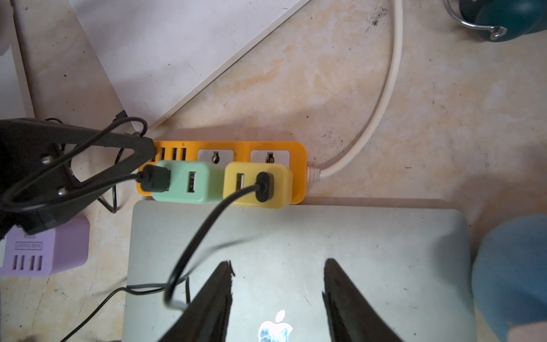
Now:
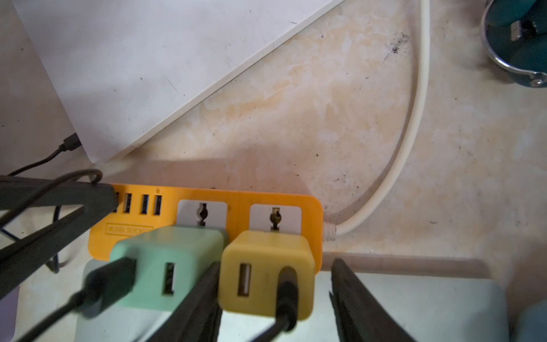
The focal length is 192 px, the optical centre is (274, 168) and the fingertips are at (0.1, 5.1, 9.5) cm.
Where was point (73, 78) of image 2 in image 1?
[120, 69]
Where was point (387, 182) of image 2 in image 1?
[366, 133]
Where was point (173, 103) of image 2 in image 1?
[193, 81]
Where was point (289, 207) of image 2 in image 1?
[280, 151]
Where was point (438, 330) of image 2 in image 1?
[405, 249]
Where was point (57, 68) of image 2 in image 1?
[109, 62]
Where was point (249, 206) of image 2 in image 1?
[249, 152]
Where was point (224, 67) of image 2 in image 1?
[230, 50]
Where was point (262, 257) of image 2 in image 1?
[251, 168]
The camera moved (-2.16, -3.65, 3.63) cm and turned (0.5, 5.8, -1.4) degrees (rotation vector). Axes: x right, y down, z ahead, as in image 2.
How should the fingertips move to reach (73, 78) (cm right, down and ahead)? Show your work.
Same point in image 1: (120, 69)
Lens distortion: small, but non-square pixels can throw off triangulation
Depth ~ 17.0 cm
Right of the camera ~ -17.9 cm
Down from the camera ~ -7.5 cm
Offset = (right, down, depth) - fingertips = (-17.9, -7.5, 17.0) - (0.1, 5.1, 9.5) = (-18.0, -12.6, 7.5) cm
Between the fingers? no
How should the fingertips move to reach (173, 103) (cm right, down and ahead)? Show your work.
Same point in image 1: (193, 81)
Lens distortion: small, but non-square pixels can throw off triangulation
Depth ~ 16.0 cm
Right of the camera ~ -8.5 cm
Down from the camera ~ -5.0 cm
Offset = (right, down, depth) - fingertips = (-8.5, -5.0, 16.0) - (0.1, 5.1, 9.5) = (-8.6, -10.1, 6.5) cm
Between the fingers? no
